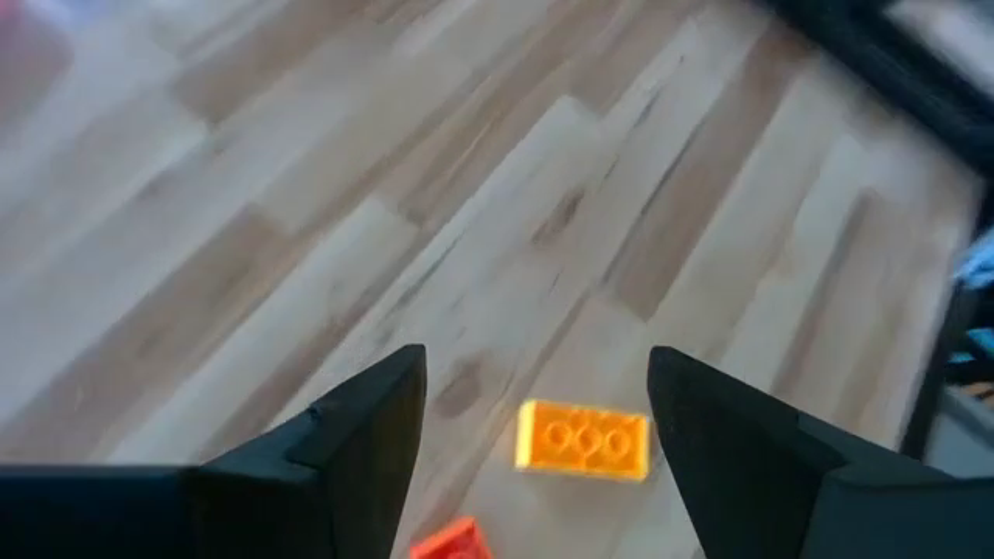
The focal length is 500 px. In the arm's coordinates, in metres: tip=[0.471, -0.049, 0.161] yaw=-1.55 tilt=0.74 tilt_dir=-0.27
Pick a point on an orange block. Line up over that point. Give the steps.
Orange block: at (587, 441)
Going straight down, the gripper lands at: (442, 428)
Gap right in the image ≈ 0.072 m
Gap up in the image ≈ -0.007 m
Image right, in the arm's axes = (cos(yaw), sin(yaw)) = (cos(-1.55), sin(-1.55)) = (0.021, -1.000)
Image up, in the arm's axes = (-sin(yaw), cos(yaw)) = (1.000, 0.021)
Move = gap right × image right + gap up × image up = 0.072 × (0.021, -1.000) + (-0.007) × (1.000, 0.021) = (-0.005, -0.072) m
Target = tip + move = (0.471, -0.049) + (-0.005, -0.072) = (0.466, -0.121) m
Length of the move = √((-0.005)² + (-0.072)²) = 0.072 m
Lined up to begin with (within 0.02 m)? 0.072 ≥ 0.02, so no
